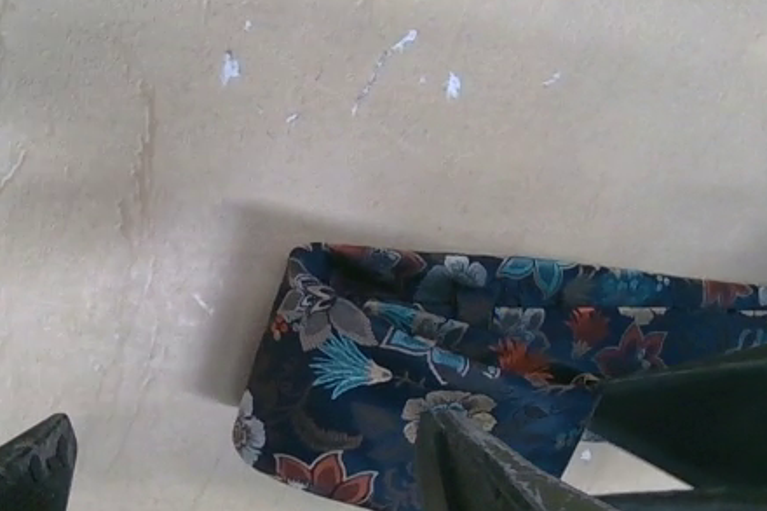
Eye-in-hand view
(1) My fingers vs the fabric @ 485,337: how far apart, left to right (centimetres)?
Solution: right 6.9 centimetres
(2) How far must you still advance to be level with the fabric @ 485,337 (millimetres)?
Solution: 75 millimetres
